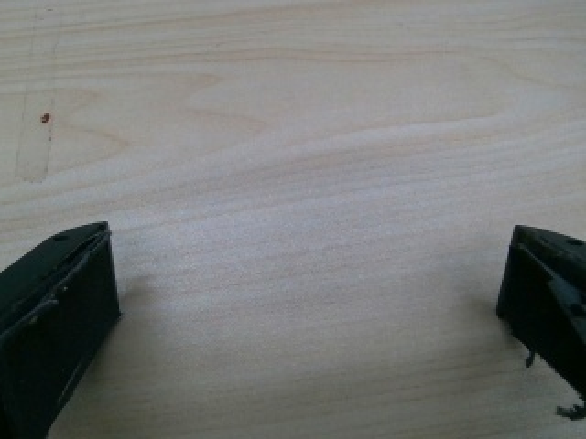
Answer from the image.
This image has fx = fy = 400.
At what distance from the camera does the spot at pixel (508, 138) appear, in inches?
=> 4.9
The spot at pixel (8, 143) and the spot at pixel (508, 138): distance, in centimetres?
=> 15.1
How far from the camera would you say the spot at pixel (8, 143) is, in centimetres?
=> 11.4
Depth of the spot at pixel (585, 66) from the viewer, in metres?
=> 0.138
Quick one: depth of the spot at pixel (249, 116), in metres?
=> 0.123
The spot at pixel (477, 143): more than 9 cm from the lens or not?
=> yes
